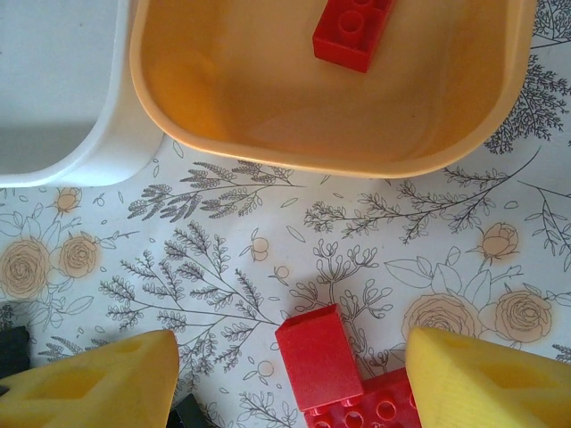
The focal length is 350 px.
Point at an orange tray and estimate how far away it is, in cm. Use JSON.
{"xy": [228, 76], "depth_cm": 21.3}
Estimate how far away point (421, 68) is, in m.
0.194
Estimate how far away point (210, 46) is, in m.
0.208
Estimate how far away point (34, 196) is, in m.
0.232
